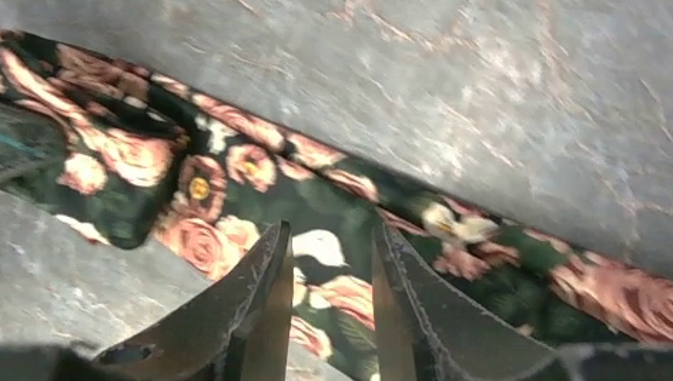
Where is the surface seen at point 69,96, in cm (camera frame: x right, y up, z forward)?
(-8.4, 3.0, 19.2)

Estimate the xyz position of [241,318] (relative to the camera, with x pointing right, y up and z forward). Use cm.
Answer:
(-1.4, -1.8, 8.9)

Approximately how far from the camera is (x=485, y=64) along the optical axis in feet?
0.52

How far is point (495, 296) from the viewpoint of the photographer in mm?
152

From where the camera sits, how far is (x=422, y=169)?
0.17 m

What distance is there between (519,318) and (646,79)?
6.3cm

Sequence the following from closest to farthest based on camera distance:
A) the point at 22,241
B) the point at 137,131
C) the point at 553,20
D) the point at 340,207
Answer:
the point at 553,20
the point at 340,207
the point at 137,131
the point at 22,241

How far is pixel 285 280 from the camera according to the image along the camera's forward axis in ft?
0.40

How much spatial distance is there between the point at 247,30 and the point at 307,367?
0.359ft

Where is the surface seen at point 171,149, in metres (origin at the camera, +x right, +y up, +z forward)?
(-0.053, 0.013, 0.198)

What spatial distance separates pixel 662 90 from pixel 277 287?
9.6cm

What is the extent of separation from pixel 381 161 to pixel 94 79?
0.344 ft

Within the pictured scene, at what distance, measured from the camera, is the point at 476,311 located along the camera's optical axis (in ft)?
0.30

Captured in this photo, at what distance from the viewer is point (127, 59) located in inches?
8.98

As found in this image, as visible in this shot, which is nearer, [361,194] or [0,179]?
[361,194]

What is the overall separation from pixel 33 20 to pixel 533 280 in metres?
0.23

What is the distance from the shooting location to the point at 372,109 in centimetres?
17.6

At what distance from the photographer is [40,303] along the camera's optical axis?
10.78 inches

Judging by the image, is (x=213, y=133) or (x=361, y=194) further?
(x=213, y=133)

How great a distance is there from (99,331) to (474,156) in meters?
0.17

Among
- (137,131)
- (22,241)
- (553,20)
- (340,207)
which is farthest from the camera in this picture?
(22,241)

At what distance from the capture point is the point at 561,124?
0.15 metres
